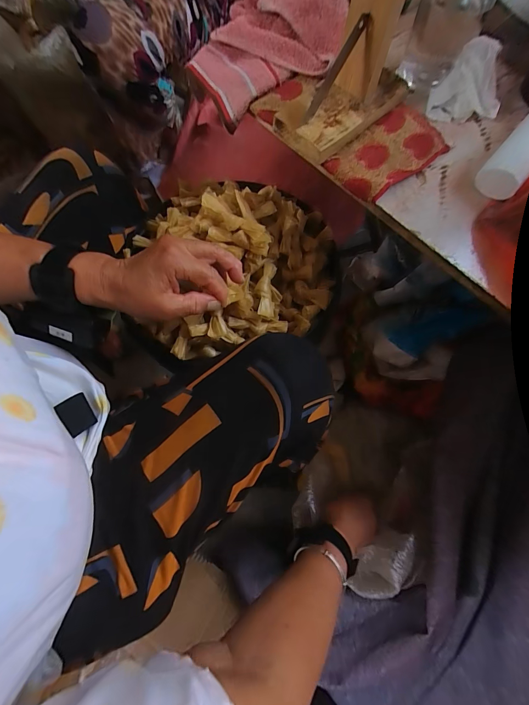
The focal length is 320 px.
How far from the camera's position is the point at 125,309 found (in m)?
0.300

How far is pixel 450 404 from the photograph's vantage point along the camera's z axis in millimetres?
466

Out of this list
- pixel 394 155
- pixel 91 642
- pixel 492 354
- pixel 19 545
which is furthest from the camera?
pixel 492 354

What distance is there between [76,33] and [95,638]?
2.416 ft

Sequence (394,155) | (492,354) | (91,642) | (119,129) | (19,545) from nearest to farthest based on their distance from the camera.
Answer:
(19,545) → (91,642) → (394,155) → (492,354) → (119,129)

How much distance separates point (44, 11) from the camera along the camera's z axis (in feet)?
1.994

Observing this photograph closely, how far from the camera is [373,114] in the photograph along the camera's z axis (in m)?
0.346

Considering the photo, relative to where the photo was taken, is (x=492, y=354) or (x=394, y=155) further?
(x=492, y=354)

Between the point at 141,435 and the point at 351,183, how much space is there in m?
0.326

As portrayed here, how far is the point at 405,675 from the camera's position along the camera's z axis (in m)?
0.400

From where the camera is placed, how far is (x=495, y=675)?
0.371 metres

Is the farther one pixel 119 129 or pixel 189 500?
pixel 119 129

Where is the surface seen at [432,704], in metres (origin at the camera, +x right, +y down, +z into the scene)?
(0.219, 0.458, 0.412)

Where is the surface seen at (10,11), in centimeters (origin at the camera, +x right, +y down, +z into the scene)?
(-48.6, -65.3, 60.5)

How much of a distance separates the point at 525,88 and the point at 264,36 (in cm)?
30.7

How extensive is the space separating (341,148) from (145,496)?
39.1 cm

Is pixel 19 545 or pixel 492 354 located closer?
pixel 19 545

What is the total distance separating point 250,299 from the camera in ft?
1.302

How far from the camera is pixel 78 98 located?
22.20 inches

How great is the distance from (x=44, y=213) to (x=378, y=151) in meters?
0.373

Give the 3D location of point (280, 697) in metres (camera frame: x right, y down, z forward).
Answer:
(0.011, 0.244, 0.224)

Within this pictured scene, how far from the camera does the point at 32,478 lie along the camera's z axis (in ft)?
0.602

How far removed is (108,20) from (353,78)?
402 mm
